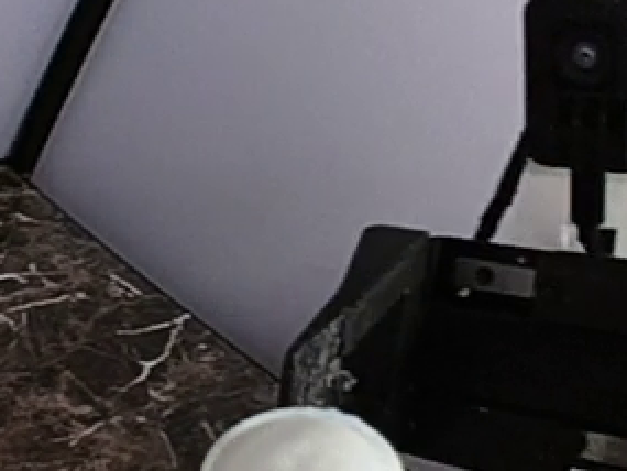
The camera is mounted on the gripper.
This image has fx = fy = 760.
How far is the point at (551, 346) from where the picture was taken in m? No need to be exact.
0.21 m
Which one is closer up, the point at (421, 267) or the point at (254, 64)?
the point at (421, 267)
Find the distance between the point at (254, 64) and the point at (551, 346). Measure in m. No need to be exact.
0.67 m
